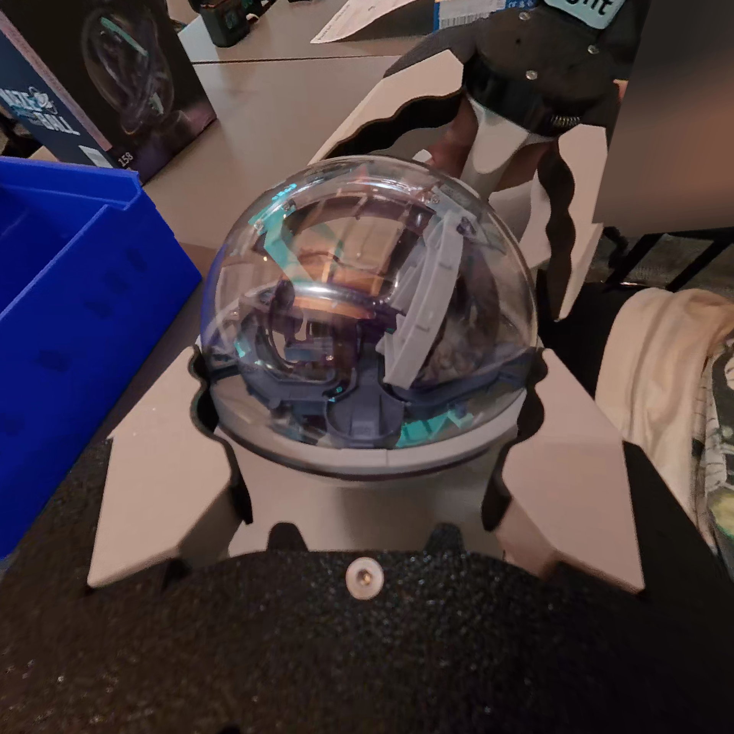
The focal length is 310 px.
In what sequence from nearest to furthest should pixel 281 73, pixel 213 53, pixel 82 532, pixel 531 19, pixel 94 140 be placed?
pixel 82 532 < pixel 531 19 < pixel 94 140 < pixel 281 73 < pixel 213 53

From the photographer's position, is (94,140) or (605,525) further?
(94,140)

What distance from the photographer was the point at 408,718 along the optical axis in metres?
0.04

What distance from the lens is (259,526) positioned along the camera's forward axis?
205mm

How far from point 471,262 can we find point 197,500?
0.11 m

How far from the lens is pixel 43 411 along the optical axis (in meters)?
0.21

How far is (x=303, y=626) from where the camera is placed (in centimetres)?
4.5

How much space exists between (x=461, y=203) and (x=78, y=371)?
0.916 feet

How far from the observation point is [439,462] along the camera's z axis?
10.6 cm

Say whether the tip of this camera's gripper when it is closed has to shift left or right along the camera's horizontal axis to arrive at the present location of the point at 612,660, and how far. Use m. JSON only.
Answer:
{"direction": "right", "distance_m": 0.034}

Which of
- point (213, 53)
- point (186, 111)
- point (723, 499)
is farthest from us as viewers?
point (213, 53)

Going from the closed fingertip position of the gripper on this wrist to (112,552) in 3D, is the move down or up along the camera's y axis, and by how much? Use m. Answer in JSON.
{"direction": "down", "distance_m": 0.049}

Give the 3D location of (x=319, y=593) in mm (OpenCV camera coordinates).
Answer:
(-7, 35, 48)

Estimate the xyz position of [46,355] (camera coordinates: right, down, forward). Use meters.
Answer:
(-0.212, -0.007, 0.204)

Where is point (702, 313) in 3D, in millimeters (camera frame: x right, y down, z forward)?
(302, -48, 278)

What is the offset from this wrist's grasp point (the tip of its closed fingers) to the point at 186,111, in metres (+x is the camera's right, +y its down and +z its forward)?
(-0.245, -0.333, 0.266)

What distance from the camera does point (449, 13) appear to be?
1.444 ft

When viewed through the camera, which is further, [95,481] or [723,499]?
[723,499]

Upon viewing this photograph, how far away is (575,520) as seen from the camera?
6.2 cm

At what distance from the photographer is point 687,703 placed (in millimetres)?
41

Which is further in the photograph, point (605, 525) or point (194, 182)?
point (194, 182)

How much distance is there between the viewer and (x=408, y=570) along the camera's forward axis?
0.167 ft

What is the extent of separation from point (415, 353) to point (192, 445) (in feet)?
0.22

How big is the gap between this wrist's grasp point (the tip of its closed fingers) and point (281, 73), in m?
0.59

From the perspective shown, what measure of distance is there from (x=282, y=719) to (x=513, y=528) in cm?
5.1

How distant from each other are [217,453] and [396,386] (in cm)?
5.6

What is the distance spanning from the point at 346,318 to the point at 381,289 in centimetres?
1.5
